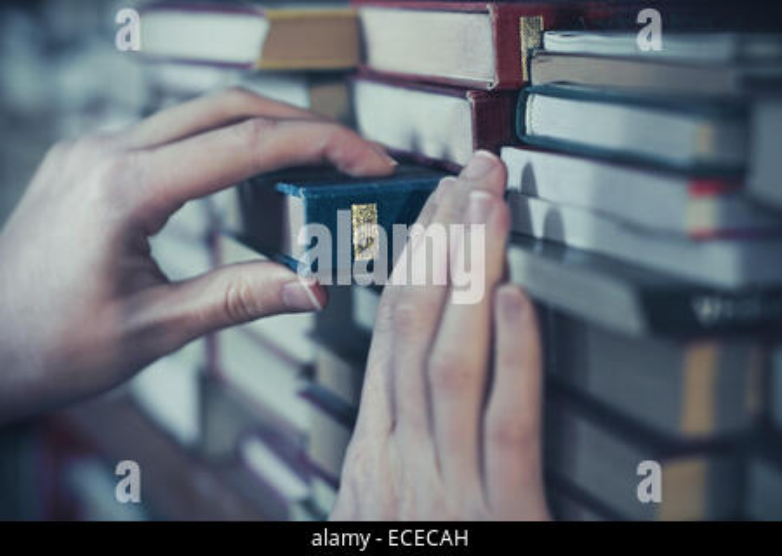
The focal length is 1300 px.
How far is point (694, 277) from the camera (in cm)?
65.0
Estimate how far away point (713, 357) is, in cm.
64.8
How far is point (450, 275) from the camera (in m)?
0.748
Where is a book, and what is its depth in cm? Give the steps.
Position in the image: (636, 127)
Endpoints: (516, 112), (746, 141)
Size in pixels = sqrt((746 - 516)**2 + (141 - 112)**2) = 232 px
Actual size ~ 12.0 cm
Depth = focal length * actual size / size in pixels = 1300 * 12.0 / 232 = 67.2 cm
